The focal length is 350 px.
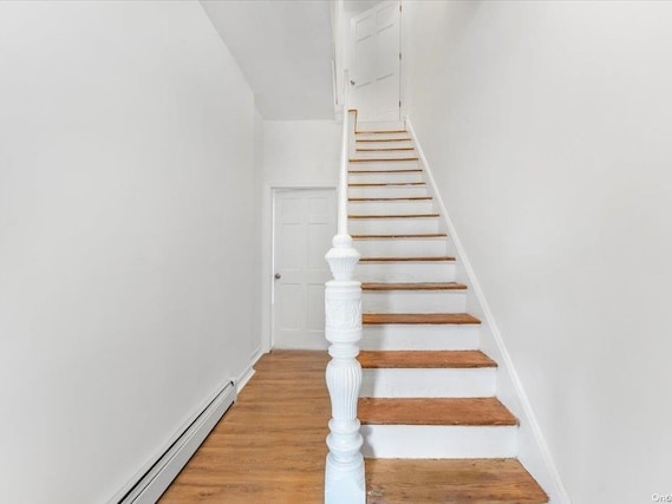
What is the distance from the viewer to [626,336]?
0.95 metres

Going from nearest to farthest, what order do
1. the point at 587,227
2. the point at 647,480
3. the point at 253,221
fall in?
the point at 647,480
the point at 587,227
the point at 253,221

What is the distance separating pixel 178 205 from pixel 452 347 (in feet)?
5.57

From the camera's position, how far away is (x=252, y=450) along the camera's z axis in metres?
1.89

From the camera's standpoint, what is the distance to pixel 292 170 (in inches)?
152

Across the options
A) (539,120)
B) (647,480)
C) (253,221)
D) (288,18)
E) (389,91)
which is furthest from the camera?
(389,91)

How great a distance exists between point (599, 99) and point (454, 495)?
144cm

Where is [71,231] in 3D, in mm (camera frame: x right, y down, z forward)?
(-860, -65, 1136)

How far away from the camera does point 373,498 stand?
50.2 inches

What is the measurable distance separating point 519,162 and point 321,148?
263 centimetres

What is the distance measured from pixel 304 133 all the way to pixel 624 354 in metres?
3.53

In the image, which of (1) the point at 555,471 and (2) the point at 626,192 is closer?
(2) the point at 626,192

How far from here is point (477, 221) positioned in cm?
208

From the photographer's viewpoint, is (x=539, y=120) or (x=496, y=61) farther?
(x=496, y=61)

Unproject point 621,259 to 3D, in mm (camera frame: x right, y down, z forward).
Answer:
(804, 20, 963)

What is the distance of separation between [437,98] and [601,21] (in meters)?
2.14

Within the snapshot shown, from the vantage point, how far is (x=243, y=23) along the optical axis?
7.74ft

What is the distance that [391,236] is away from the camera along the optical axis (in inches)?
103

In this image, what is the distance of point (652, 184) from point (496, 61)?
1249 mm

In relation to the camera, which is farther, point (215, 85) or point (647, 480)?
point (215, 85)

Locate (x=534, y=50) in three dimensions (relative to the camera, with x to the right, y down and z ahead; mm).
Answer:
(824, -839, 1427)

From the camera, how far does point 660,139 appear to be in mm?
843

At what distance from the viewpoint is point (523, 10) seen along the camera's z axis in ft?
5.01
